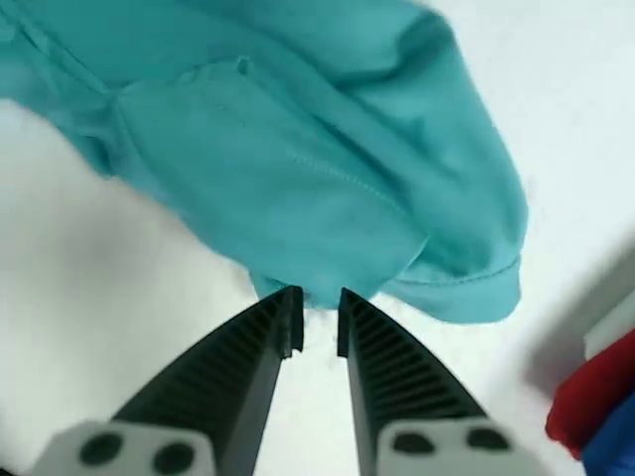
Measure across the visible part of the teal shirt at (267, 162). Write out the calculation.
Physical size: about 20.3 cm
Edge pixels: (88, 162), (511, 162)
Size in the image = 511 - 88 = 423 px
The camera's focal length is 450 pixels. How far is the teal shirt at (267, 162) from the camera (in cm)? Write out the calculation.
Depth = focal length * physical size / size in the image = 450 * 20.3 / 423 = 21.6 cm
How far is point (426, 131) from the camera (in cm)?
20.7
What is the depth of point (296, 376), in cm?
24.9
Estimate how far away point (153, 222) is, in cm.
22.6
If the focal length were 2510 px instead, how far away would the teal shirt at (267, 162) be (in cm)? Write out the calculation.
Depth = focal length * physical size / size in the image = 2510 * 20.3 / 423 = 120.5 cm
